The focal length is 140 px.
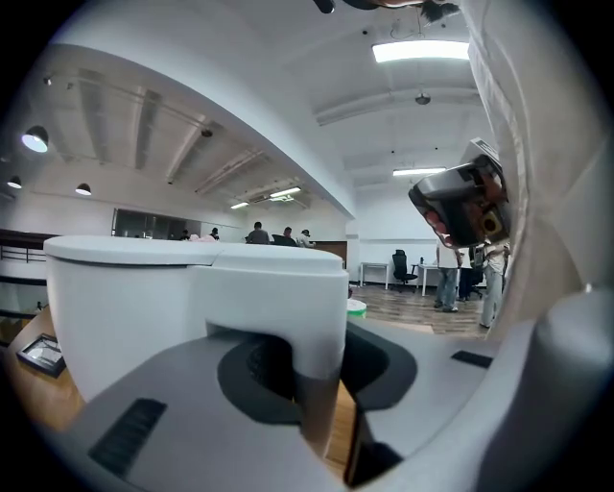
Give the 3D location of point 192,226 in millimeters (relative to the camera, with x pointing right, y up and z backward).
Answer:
(-4817, 779, -5042)

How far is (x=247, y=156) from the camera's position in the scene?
128.25 inches

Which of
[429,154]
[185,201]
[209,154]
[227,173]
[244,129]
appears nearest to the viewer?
[244,129]

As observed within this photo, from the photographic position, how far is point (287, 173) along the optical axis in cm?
414.5

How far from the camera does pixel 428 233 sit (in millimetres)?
3498

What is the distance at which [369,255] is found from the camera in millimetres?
4310

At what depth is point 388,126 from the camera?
85.38 inches

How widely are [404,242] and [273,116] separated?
14.316 feet

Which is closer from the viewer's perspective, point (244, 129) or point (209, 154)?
point (244, 129)

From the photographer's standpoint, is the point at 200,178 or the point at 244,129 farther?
the point at 200,178

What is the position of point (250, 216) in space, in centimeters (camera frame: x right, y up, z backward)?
(-271.6, 133.8, -648.1)

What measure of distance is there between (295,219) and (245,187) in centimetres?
231.8

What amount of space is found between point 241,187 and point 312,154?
13.006 feet

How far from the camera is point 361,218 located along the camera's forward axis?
443.8 cm

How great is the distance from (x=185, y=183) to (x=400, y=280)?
8128 mm

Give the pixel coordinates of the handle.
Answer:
(317, 322)

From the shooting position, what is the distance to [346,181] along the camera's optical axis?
3.717 m

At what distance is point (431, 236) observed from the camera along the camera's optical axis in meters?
3.455
